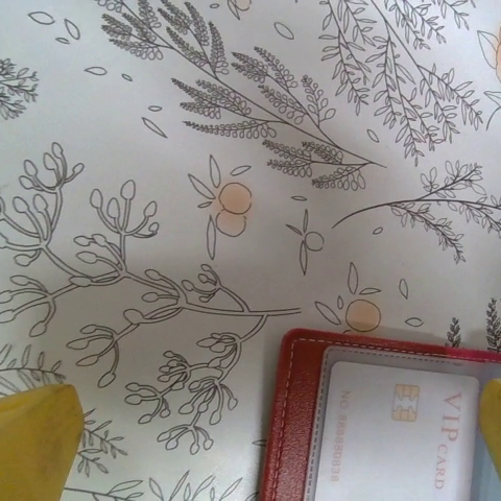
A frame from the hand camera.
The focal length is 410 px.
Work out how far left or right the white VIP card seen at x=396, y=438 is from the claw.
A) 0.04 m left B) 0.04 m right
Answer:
B
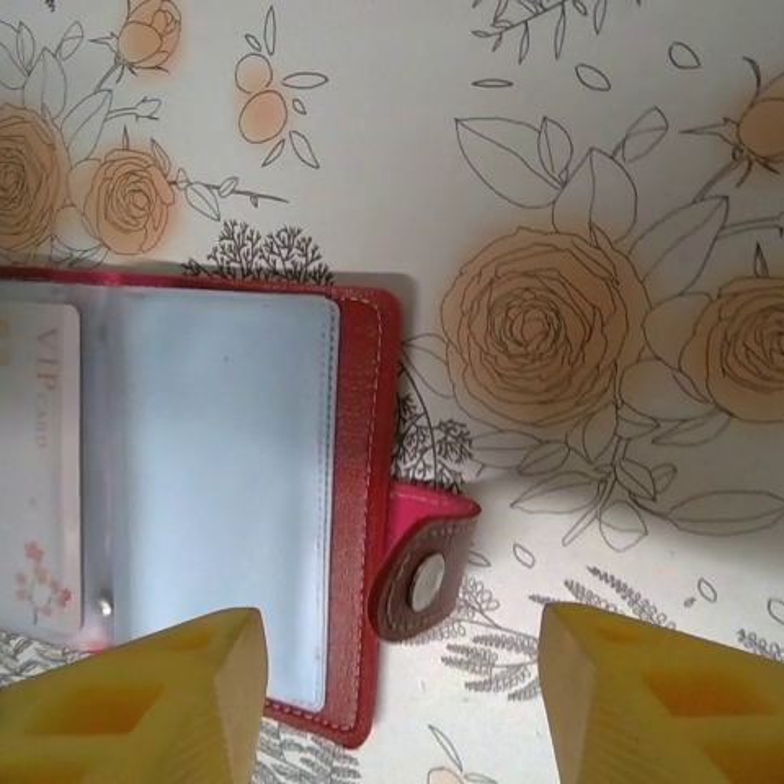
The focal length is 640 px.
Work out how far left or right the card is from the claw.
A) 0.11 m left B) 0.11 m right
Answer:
A
